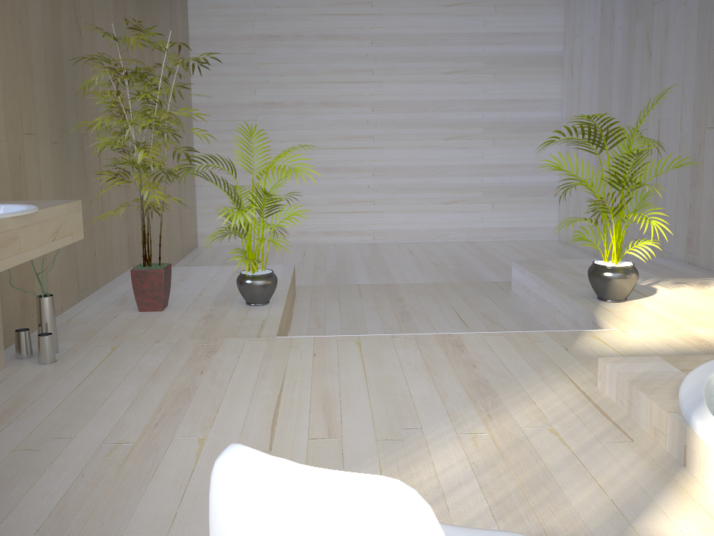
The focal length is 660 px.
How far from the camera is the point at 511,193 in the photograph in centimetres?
835

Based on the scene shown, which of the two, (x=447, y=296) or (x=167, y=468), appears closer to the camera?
(x=167, y=468)

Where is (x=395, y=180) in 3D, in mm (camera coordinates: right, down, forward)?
(478, -1098, 8250)

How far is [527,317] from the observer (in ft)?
15.9

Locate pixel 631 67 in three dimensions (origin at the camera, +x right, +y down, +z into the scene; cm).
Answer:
(262, -192, 625)

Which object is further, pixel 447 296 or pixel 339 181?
pixel 339 181

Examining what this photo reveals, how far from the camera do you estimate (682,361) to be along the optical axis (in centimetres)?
271

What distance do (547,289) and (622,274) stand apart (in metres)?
0.73

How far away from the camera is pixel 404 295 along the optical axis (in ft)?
18.2

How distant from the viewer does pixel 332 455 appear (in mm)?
2218

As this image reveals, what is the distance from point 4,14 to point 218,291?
2113mm

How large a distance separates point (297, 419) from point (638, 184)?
252 centimetres

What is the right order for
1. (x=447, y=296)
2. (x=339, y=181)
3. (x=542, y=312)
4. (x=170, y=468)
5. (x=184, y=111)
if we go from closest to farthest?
(x=170, y=468), (x=542, y=312), (x=447, y=296), (x=184, y=111), (x=339, y=181)

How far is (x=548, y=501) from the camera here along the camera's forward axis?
1932mm

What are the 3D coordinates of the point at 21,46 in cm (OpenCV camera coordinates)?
(-181, -120, 349)

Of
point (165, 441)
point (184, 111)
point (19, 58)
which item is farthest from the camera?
point (184, 111)

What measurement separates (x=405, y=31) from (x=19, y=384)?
252 inches

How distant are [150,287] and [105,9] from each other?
2.29 m

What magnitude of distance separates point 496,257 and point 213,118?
12.4 feet

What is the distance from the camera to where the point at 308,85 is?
798cm

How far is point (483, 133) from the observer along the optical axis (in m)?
8.19

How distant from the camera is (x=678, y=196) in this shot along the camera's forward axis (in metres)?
5.53

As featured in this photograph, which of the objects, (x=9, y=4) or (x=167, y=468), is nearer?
(x=167, y=468)
